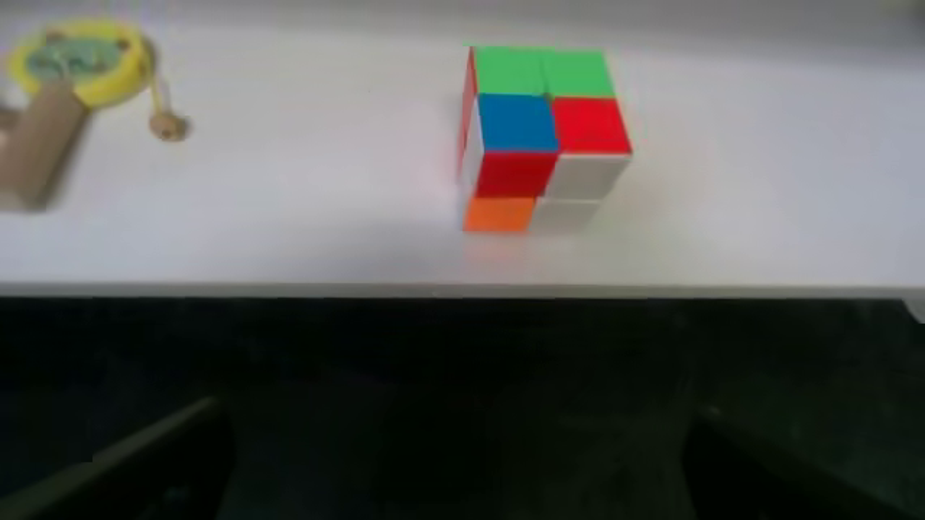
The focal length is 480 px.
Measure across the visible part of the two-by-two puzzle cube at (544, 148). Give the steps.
Real size ≈ 6.9 cm
Edges: (541, 231), (548, 49)
Apparent size = √((548 − 541)² + (231 − 49)²) = 182 px
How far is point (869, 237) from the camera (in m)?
0.220
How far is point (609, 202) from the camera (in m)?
0.212
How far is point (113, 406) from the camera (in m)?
0.231
